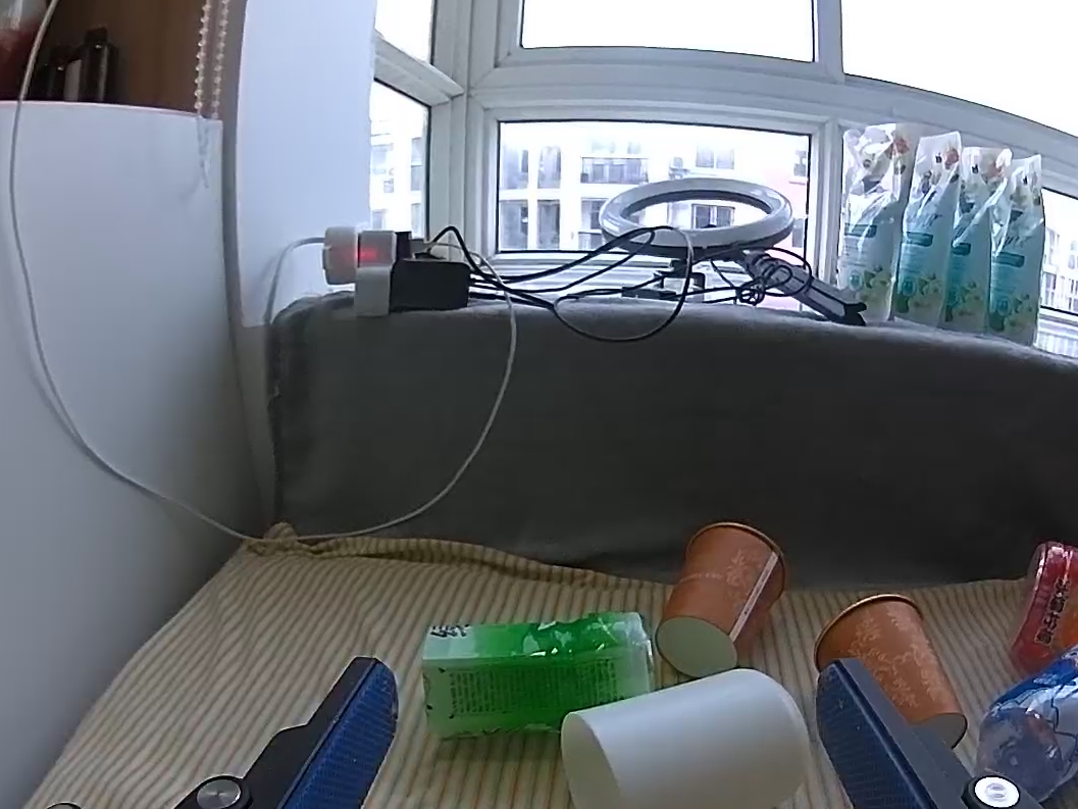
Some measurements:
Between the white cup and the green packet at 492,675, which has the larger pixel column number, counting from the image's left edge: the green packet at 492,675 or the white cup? The white cup
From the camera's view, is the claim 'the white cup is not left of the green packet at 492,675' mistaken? No
